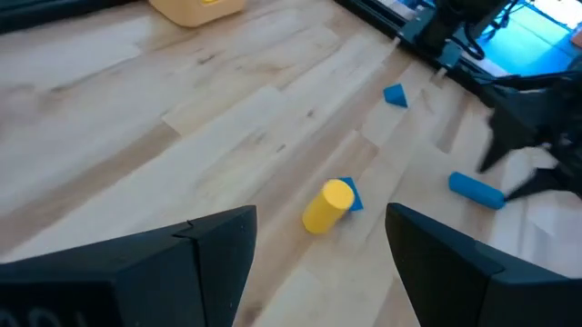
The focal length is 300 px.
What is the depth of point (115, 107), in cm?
31.3
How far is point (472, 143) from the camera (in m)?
0.477
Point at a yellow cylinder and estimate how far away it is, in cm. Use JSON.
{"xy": [330, 204], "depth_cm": 25.8}
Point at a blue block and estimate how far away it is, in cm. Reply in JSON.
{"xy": [467, 186], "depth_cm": 39.3}
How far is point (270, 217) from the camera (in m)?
0.297
